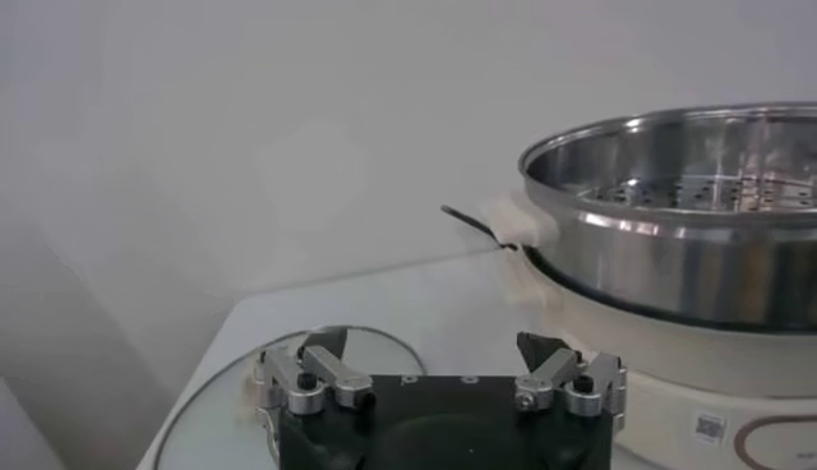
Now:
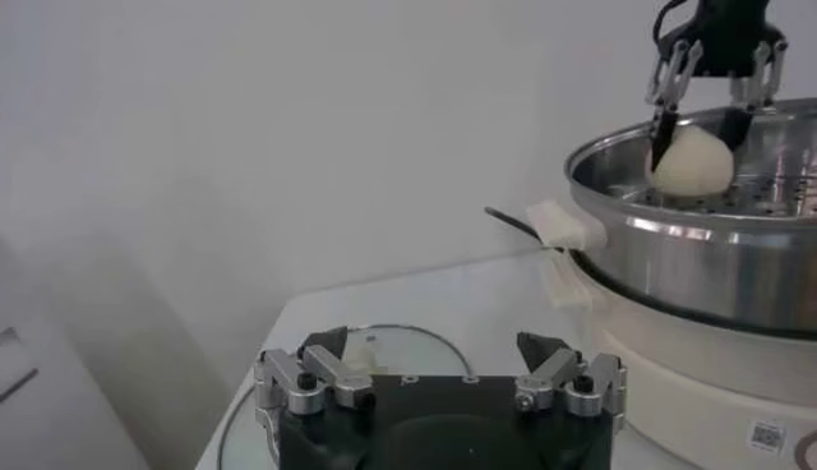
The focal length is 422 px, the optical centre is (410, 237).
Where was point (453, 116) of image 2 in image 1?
[409, 113]
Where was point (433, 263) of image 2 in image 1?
[388, 263]
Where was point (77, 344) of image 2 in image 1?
out of view
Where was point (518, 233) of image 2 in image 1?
[473, 231]
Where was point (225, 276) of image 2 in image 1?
[166, 277]
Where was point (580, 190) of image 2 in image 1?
[534, 187]
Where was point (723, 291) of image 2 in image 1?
[670, 286]
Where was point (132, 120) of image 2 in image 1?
[58, 106]
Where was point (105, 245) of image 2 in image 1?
[26, 244]
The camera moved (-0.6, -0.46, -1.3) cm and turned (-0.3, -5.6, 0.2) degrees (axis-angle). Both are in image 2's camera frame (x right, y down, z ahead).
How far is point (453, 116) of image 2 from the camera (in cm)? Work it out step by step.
Match in image 1: (409, 113)
Lens distortion: small
Without the rotation = (409, 113) rotated by (0.3, 5.6, -0.2) degrees = (450, 110)
Parallax in y = 110 - 116 = -6 px, too small to triangulate
Depth ≈ 58.7 cm
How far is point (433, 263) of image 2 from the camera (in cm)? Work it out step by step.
Match in image 1: (388, 263)
Lens distortion: small
Without the rotation = (388, 263) rotated by (0.3, 5.6, -0.2) degrees = (429, 261)
Parallax in x = 429 - 433 = -4 px, too small to triangulate
Depth ≈ 67.5 cm
